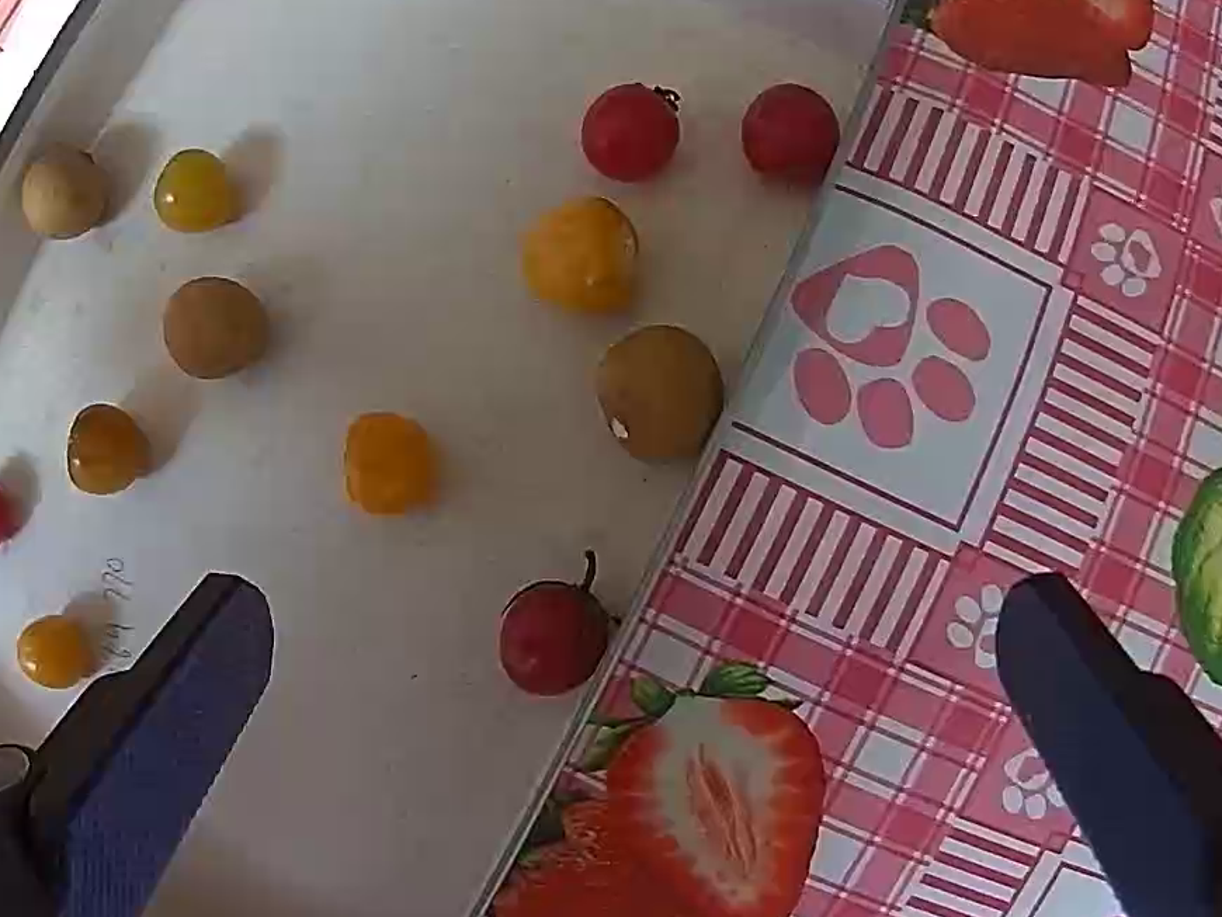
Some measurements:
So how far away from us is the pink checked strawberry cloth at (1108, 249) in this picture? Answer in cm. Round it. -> Roughly 19 cm.
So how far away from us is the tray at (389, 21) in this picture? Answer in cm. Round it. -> Roughly 22 cm.
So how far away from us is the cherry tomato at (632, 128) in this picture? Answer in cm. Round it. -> Roughly 19 cm.
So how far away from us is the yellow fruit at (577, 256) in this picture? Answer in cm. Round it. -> Roughly 18 cm.
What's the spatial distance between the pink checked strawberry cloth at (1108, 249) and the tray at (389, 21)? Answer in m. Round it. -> Roughly 0.20 m.
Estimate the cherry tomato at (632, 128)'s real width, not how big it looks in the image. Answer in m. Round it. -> Looks like 0.02 m.
